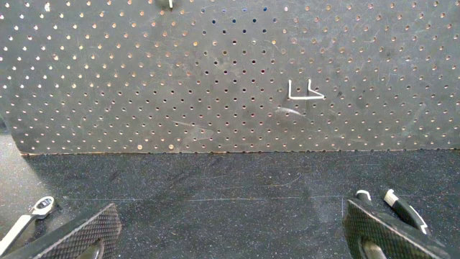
[request] Answer false or true: the wrench at (45, 204) is to the right of the thin metal hook at (321, 96).
[reply] False.
[request] In a horizontally flipped print of this photo, which half, left or right, should you tell a friend to check for the thin metal hook at (321, 96)?
[reply] Left.
[request] Reading the image line by line, starting at the top like a page of text, which of the thin metal hook at (321, 96) or the wrench at (45, 204) comes earlier?
[reply] The thin metal hook.
